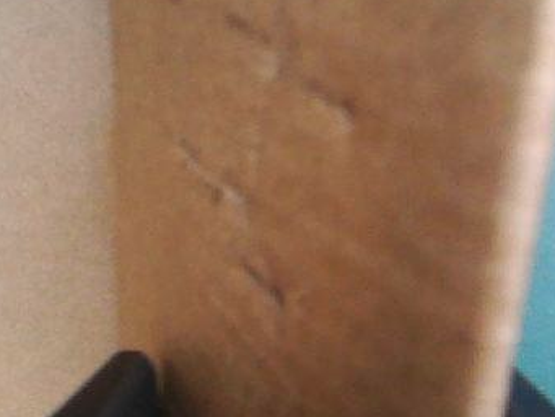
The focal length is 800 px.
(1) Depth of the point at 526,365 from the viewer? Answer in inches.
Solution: 6.6 in
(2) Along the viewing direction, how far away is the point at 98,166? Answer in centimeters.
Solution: 16.0 cm
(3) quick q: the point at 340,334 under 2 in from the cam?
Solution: nope
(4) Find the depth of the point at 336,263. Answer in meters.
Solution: 0.077 m
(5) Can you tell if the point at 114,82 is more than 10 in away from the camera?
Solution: nope
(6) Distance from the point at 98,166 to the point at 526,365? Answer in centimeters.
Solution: 9.6 cm
